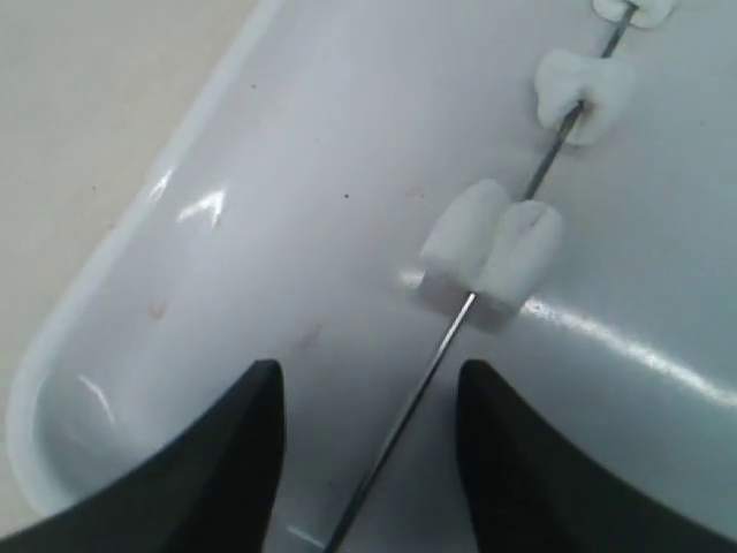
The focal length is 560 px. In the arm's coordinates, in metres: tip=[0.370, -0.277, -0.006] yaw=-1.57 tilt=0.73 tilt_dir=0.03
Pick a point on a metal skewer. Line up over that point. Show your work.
Metal skewer: at (366, 483)
Spot straight below the gripper: (375, 405)
Error right in the picture ≈ -0.002 m
Error up in the picture ≈ -0.016 m
Picture right, in the arm's axes = (cos(yaw), sin(yaw)) = (cos(-1.57), sin(-1.57)) = (0.001, -1.000)
Picture up, in the arm's axes = (-sin(yaw), cos(yaw)) = (1.000, 0.001)
Move = error right × picture right + error up × picture up = -0.002 × (0.001, -1.000) + (-0.016) × (1.000, 0.001) = (-0.016, 0.002) m
Goal = tip + move = (0.370, -0.277) + (-0.016, 0.002) = (0.354, -0.275) m
Length of the move = √((-0.016)² + 0.002²) = 0.016 m
Already lined up (within 0.02 m)? 0.016 < 0.02, so yes
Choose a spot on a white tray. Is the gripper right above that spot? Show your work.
White tray: at (270, 236)
Spot straight below the gripper: (375, 405)
Error right in the picture ≈ -0.027 m
Error up in the picture ≈ 0.041 m
Picture right, in the arm's axes = (cos(yaw), sin(yaw)) = (cos(-1.57), sin(-1.57)) = (0.001, -1.000)
Picture up, in the arm's axes = (-sin(yaw), cos(yaw)) = (1.000, 0.001)
Move = error right × picture right + error up × picture up = -0.027 × (0.001, -1.000) + 0.041 × (1.000, 0.001) = (0.041, 0.027) m
Goal = tip + move = (0.370, -0.277) + (0.041, 0.027) = (0.411, -0.250) m
Length of the move = √(0.041² + 0.027²) = 0.049 m
Lined up (within 0.02 m)? 0.049 ≥ 0.02, so no
